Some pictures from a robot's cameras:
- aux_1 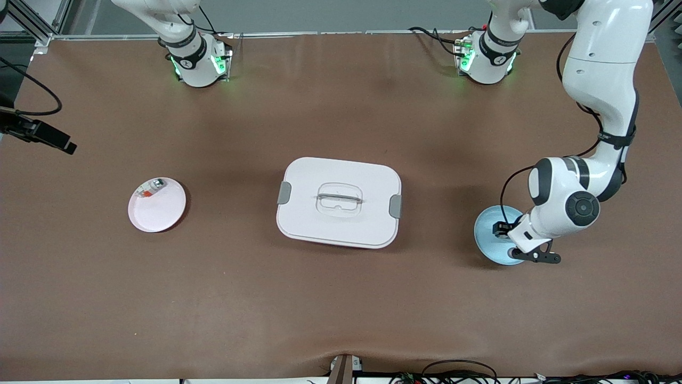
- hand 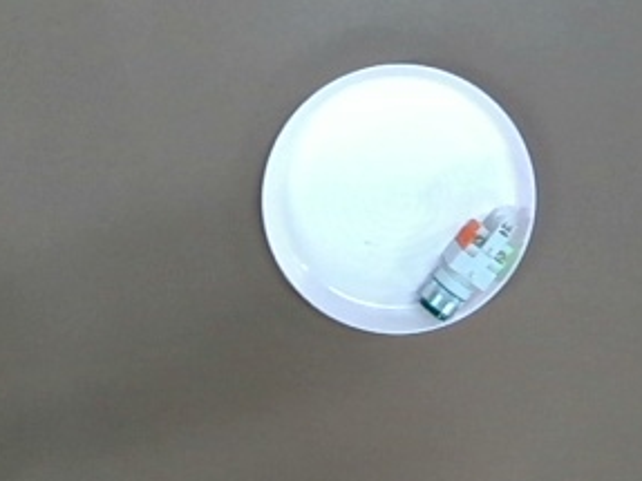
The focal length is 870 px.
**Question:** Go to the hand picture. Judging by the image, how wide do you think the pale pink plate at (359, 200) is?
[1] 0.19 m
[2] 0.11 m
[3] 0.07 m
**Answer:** 1

